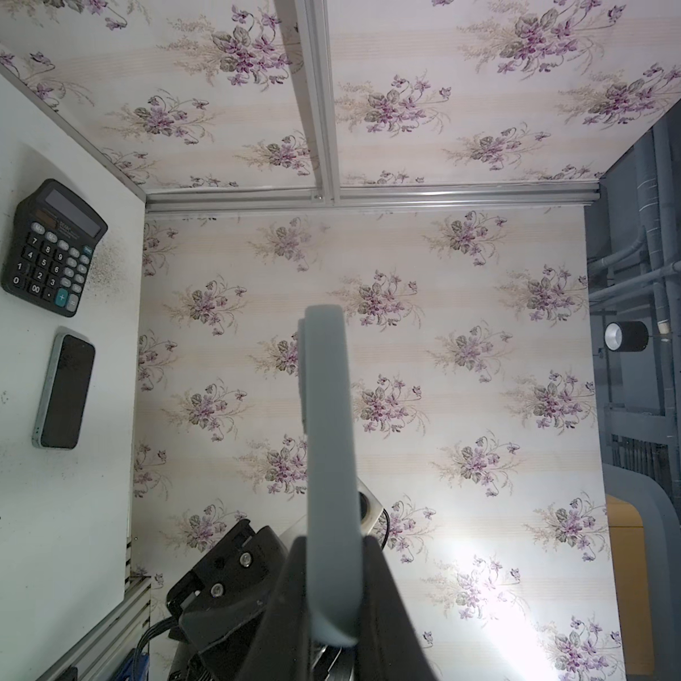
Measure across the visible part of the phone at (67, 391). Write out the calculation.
True size ≈ 6.2 cm
Endpoints: (43, 387), (87, 396)
Apparent size = √((87 − 43)² + (396 − 387)²) = 45 px
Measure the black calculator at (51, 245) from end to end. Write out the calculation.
True size ≈ 14.8 cm
Endpoints: (31, 302), (71, 191)
Apparent size = √((71 − 31)² + (302 − 191)²) = 118 px
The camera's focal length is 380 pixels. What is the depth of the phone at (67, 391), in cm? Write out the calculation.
Depth = focal length × true size / apparent size = 380 × 6.2 / 45 = 52.4 cm
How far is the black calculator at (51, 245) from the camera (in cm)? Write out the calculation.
Depth = focal length × true size / apparent size = 380 × 14.8 / 118 = 47.7 cm
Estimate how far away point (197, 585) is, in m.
0.241
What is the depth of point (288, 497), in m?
0.800
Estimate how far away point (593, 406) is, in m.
0.801
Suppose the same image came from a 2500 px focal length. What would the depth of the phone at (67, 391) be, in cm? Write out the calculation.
Depth = focal length × true size / apparent size = 2500 × 6.2 / 45 = 344.4 cm
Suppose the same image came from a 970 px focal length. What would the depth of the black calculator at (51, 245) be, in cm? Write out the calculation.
Depth = focal length × true size / apparent size = 970 × 14.8 / 118 = 121.7 cm
